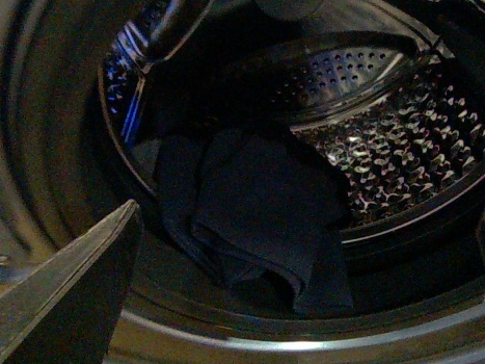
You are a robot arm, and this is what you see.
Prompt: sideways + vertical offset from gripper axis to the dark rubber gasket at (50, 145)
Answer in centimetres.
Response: 11.5 centimeters to the left, then 3.4 centimeters down

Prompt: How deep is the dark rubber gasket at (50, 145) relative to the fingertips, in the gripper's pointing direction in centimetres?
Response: 9.3 centimeters

